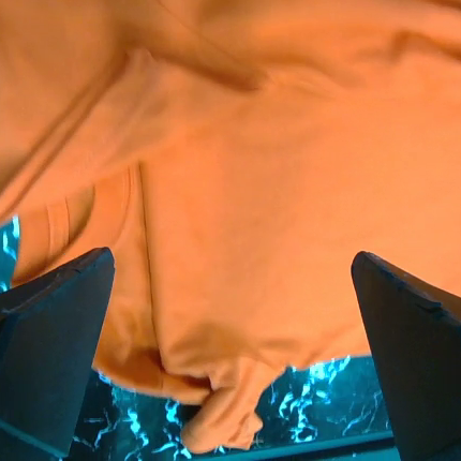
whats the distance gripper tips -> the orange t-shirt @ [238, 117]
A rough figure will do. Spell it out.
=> eleven centimetres
